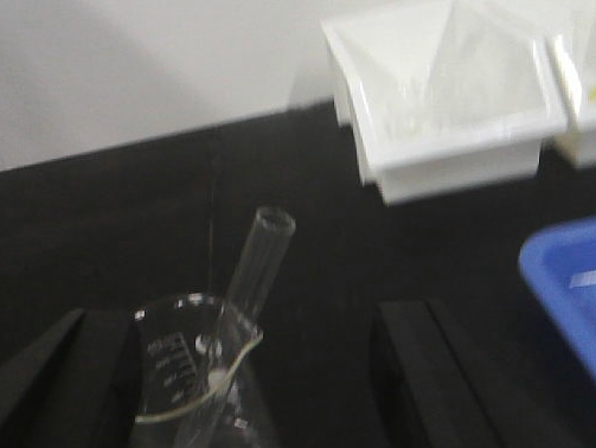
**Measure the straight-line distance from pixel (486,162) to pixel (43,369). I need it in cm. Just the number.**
46.1

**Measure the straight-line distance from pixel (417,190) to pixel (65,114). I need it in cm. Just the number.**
45.6

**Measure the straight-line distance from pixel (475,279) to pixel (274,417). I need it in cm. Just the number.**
17.2

